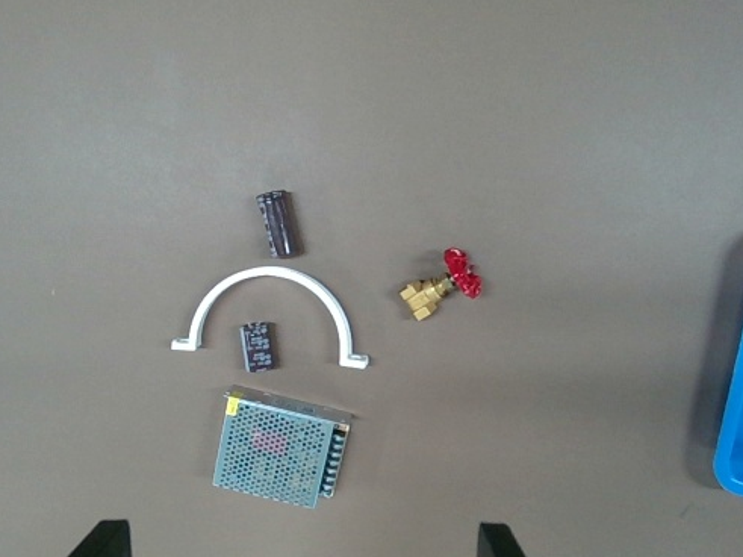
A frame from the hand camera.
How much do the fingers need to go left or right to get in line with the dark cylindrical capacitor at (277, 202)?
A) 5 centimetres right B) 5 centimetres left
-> B
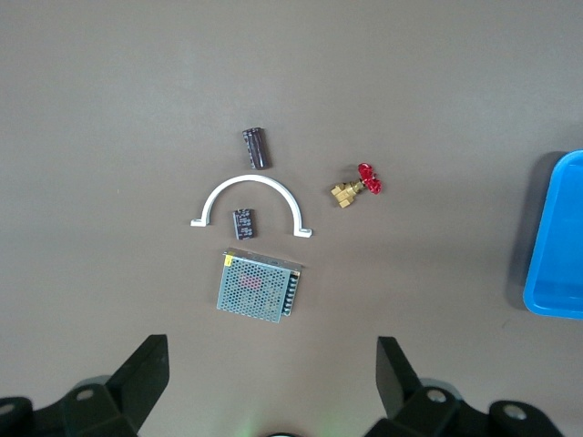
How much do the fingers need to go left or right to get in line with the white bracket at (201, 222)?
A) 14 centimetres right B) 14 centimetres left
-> B
